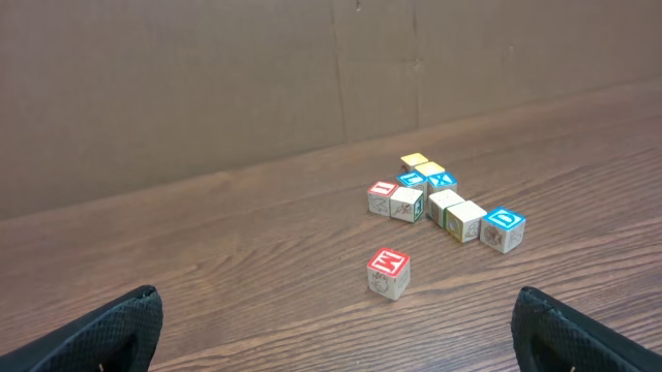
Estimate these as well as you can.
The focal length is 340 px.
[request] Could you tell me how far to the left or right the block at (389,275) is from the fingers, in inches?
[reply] right by 2.0in
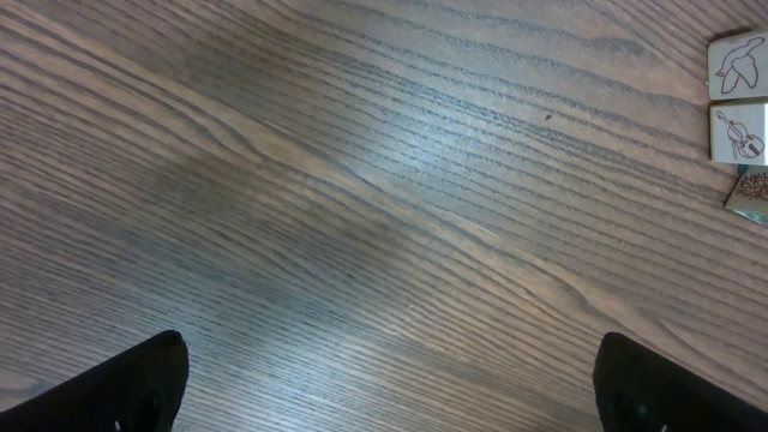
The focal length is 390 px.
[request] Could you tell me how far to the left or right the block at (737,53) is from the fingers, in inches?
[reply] right by 6.7in
